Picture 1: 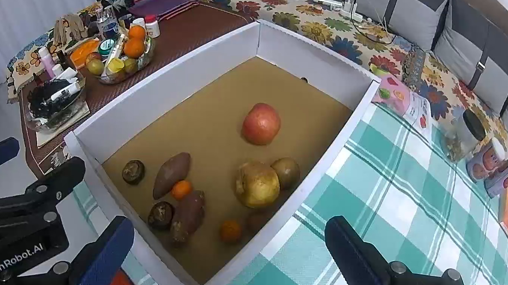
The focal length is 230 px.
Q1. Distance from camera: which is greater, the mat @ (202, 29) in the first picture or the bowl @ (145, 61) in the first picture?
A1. The mat

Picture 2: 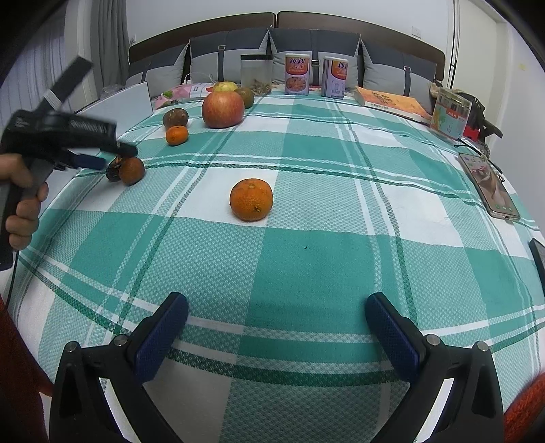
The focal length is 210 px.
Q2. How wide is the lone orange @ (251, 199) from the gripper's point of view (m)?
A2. 0.031 meters

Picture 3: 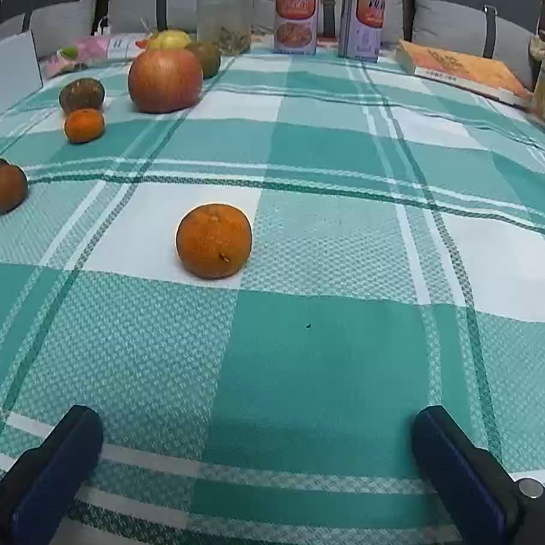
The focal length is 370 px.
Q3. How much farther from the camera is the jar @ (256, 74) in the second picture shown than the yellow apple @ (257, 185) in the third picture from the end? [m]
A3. 0.121 meters

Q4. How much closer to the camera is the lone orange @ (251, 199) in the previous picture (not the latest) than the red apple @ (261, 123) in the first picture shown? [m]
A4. 0.223 meters

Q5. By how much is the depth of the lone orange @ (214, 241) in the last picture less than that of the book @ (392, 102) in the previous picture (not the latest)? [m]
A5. 0.277 meters

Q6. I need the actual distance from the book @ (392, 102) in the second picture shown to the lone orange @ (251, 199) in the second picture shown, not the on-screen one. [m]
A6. 0.544 meters

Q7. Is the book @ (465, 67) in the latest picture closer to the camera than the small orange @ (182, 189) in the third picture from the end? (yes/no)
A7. No

